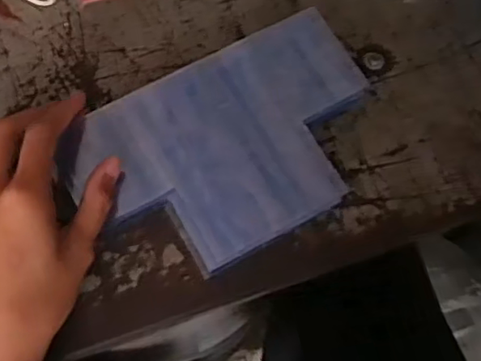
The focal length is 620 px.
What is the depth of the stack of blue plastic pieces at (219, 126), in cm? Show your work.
Endpoints: (70, 193), (349, 54)
True size ≈ 17.4 cm
Size in the image = √((349 − 70)² + (193 − 54)²) = 312 px
Depth = focal length × true size ÷ size in the image = 620 × 17.4 ÷ 312 = 34.6 cm
